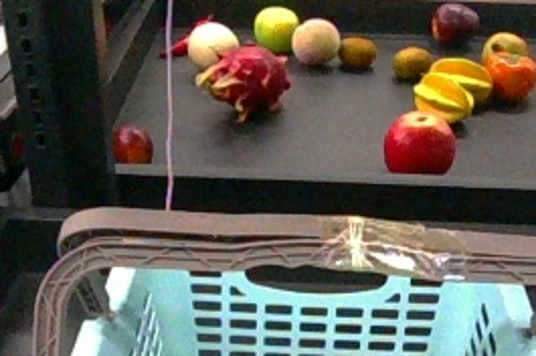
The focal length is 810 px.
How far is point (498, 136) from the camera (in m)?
1.255
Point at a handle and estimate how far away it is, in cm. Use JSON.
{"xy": [100, 237], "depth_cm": 41.0}
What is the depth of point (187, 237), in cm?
40.1
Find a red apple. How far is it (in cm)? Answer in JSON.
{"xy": [419, 140], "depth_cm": 106.6}
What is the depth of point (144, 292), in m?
0.593
